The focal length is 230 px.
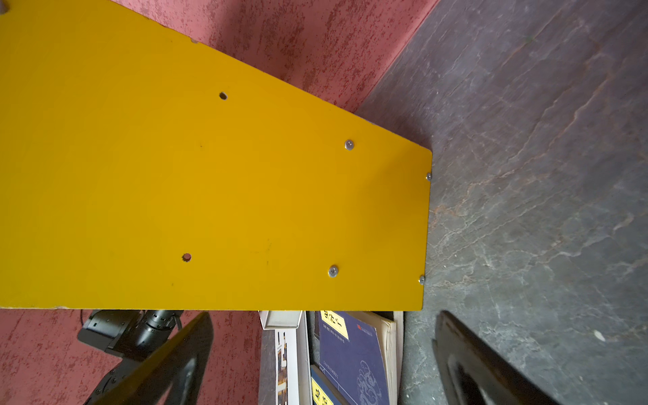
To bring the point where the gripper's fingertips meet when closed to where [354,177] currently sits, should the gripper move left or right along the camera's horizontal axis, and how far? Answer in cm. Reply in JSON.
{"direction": "right", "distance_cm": 3.9}

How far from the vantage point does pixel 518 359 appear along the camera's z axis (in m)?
0.199

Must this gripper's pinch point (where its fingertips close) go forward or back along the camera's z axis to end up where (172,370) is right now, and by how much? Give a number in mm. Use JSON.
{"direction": "back", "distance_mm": 24}

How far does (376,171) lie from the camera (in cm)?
26.9

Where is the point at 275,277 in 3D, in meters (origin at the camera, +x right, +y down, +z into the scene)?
(-0.040, 0.067, 0.204)

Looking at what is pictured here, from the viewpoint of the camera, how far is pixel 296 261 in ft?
0.703

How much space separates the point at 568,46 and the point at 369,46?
0.308m

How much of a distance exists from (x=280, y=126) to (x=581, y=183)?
0.259 meters

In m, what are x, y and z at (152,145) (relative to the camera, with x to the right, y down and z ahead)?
(-0.124, -0.036, 0.169)

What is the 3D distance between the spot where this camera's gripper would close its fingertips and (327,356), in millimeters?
373

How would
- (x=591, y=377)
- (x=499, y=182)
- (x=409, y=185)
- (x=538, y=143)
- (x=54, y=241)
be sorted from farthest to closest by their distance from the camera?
1. (x=409, y=185)
2. (x=499, y=182)
3. (x=538, y=143)
4. (x=591, y=377)
5. (x=54, y=241)

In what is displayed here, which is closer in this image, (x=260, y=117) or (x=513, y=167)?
(x=260, y=117)

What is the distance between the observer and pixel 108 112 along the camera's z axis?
15.8cm

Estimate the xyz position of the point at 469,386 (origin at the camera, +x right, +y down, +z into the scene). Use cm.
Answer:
(5.2, 6.2, 7.9)

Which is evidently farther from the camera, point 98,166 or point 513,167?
point 513,167

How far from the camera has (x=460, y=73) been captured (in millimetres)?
306

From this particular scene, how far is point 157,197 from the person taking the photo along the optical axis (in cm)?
16.7

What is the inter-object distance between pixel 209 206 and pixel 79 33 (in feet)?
0.448

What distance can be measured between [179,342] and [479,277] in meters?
0.271

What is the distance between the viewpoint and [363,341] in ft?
0.988

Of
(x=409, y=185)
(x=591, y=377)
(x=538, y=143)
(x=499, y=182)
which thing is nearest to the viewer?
(x=591, y=377)

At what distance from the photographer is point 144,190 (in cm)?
16.4

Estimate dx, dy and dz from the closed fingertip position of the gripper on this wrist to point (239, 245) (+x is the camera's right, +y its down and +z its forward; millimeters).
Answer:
(-67, -12, 97)

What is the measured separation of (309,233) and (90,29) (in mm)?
216

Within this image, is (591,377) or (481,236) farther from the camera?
(481,236)

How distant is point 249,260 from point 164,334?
0.357m

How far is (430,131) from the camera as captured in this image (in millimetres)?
331
